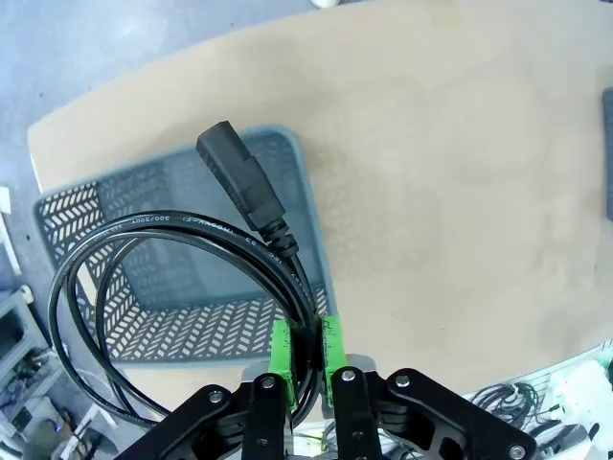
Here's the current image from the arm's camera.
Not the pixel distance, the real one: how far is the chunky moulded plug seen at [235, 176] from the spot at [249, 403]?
~78 mm.
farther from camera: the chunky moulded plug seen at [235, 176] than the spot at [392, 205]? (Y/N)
N.
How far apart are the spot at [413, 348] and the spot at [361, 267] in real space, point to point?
~160 mm.
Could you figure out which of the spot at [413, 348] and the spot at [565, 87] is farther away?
The spot at [413, 348].
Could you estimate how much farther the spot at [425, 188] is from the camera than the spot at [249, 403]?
~303 mm.
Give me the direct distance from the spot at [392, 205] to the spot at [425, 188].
~46 mm.
